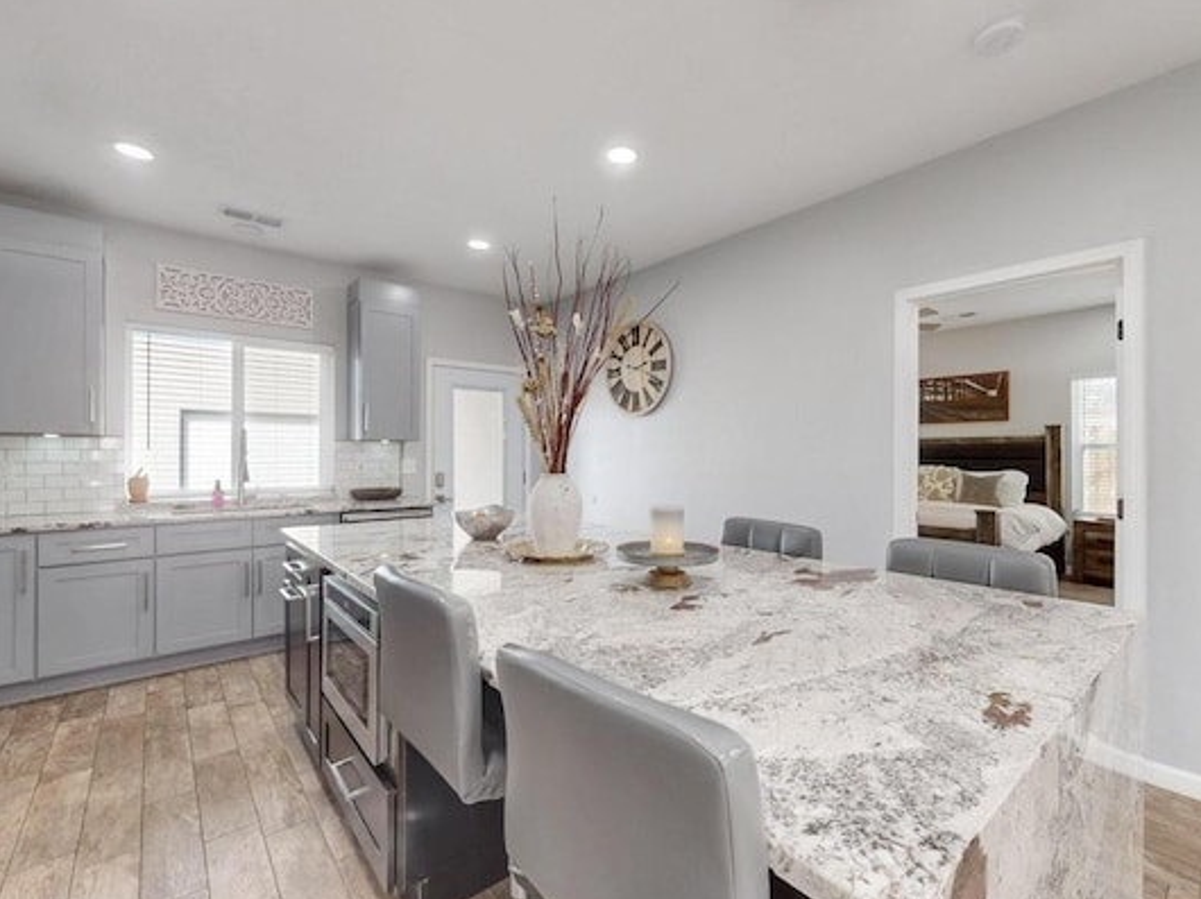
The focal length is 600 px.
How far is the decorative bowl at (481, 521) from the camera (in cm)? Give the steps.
Edges: (457, 524), (515, 514)
Real size ≈ 22.9 cm
Size in pixels = sqrt((515 - 457)^2 + (524 - 514)^2) = 59 px
Distance = focal length * real size / size in pixels = 600 * 22.9 / 59 = 232.9 cm
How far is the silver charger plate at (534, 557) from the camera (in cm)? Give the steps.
Edges: (503, 551), (605, 551)
Real size ≈ 34.1 cm
Size in pixels = 605 - 503 = 102 px
Distance = focal length * real size / size in pixels = 600 * 34.1 / 102 = 200.6 cm
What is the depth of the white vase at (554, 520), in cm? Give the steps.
Edges: (554, 473), (554, 558)
Real size ≈ 27.4 cm
Size in pixels = 558 - 473 = 85 px
Distance = focal length * real size / size in pixels = 600 * 27.4 / 85 = 193.4 cm
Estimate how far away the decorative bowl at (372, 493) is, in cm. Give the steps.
Edges: (348, 495), (402, 493)
Real size ≈ 38.6 cm
Size in pixels = sqrt((402 - 348)^2 + (495 - 493)^2) = 54 px
Distance = focal length * real size / size in pixels = 600 * 38.6 / 54 = 428.9 cm
